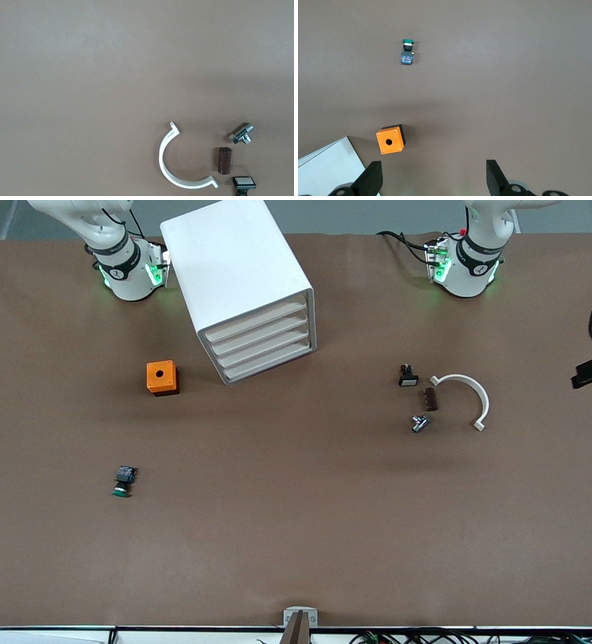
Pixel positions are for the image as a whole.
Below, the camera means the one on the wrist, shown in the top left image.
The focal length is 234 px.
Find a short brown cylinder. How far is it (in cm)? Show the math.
Pixel: (224, 160)
Endpoints: (223, 174), (225, 147)
Span in pixels = sqrt((225 - 223)**2 + (174 - 147)**2) = 27 px
Real span ~ 6.6 cm
Depth = focal length * real span / span in pixels = 234 * 6.6 / 27 = 57.2 cm
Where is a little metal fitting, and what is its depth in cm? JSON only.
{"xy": [241, 133], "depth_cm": 54.7}
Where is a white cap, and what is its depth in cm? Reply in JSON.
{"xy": [244, 185], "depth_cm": 57.1}
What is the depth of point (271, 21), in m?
0.496
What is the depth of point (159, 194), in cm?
60.4
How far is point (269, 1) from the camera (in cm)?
48.5
